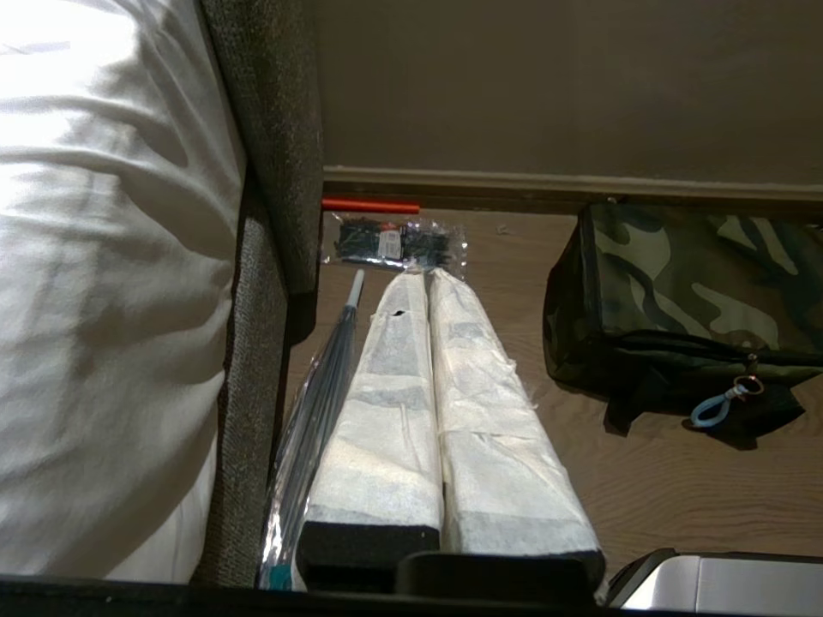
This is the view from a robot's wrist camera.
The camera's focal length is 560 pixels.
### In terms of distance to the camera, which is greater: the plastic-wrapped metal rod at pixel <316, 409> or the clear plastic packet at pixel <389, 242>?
clear plastic packet

